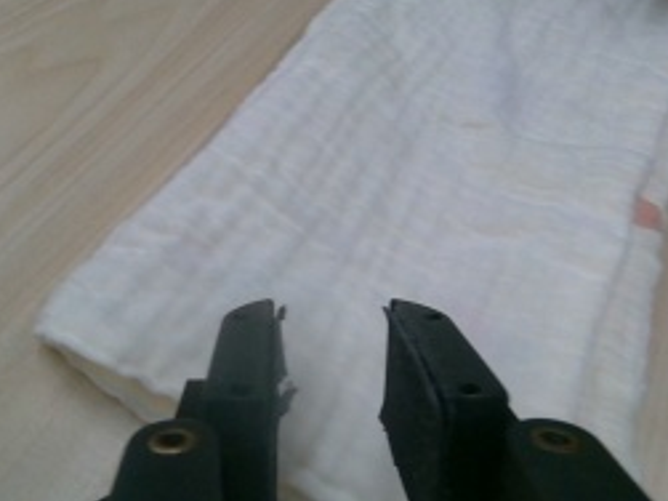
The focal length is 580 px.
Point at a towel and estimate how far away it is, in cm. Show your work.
Pixel: (443, 166)
Endpoints: (273, 73), (631, 415)
Apparent size = √((631 − 273)² + (415 − 73)²) = 495 px
Real size ≈ 15.7 cm
Depth = focal length × real size / apparent size = 580 × 15.7 / 495 = 18.4 cm
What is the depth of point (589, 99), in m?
0.22
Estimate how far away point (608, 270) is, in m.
0.18
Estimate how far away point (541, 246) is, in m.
0.18
